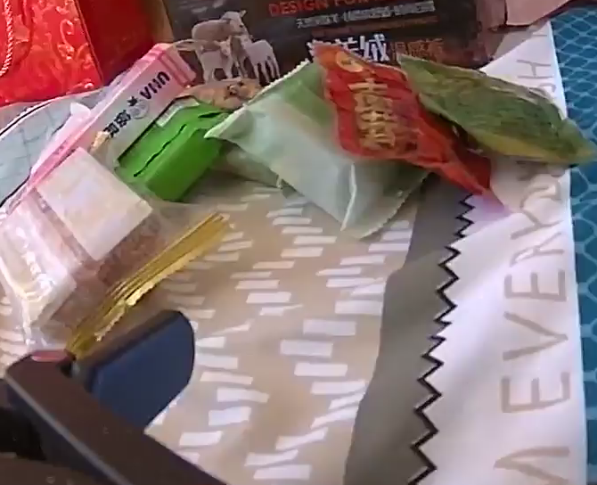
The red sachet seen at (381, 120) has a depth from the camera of 8.7 in.
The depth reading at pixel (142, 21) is 22.6 in.
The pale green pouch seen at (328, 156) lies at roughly 9.3 in from the camera.
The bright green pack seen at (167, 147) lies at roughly 11.0 in from the camera.
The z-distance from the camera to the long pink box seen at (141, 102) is 12.1 in.
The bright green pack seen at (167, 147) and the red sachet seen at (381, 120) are 4.1 in apart.
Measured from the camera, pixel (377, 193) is 9.2 in away.
